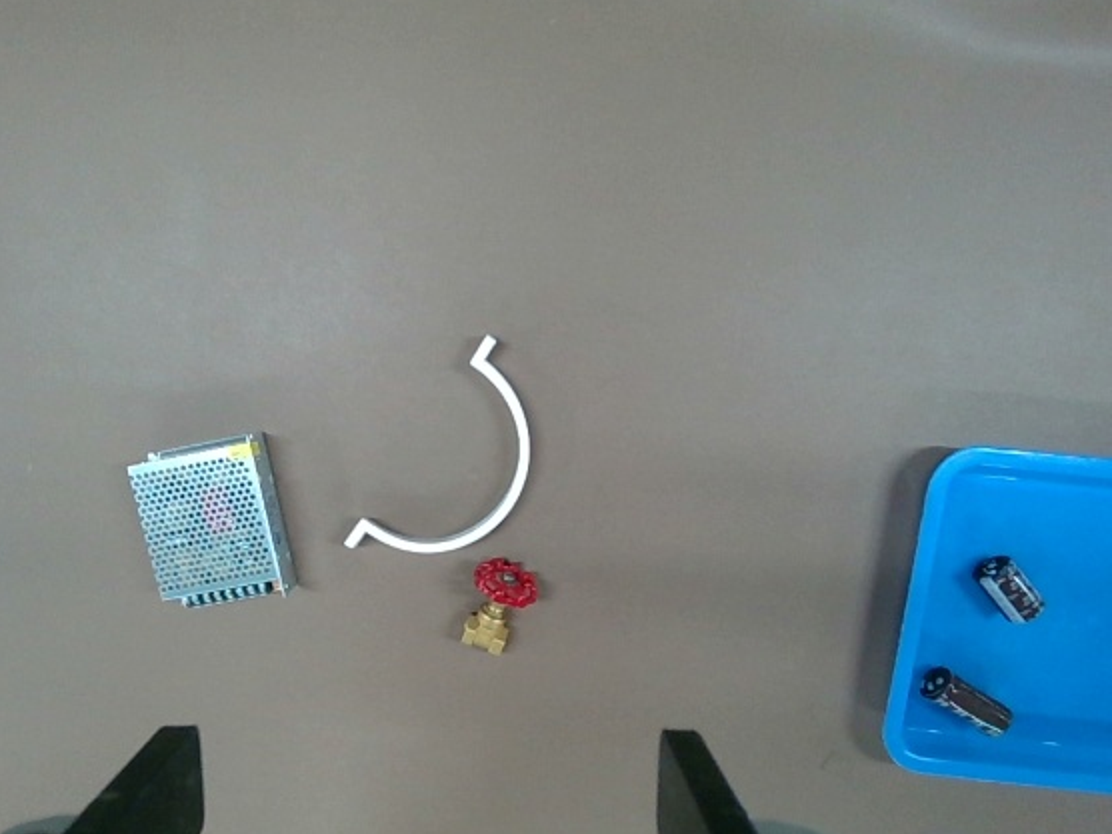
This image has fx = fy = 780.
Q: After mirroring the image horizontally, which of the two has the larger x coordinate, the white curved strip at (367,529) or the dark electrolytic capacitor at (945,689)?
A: the white curved strip
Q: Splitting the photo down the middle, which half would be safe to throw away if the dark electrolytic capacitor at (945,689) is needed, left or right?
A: left
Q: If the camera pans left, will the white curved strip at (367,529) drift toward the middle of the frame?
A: yes
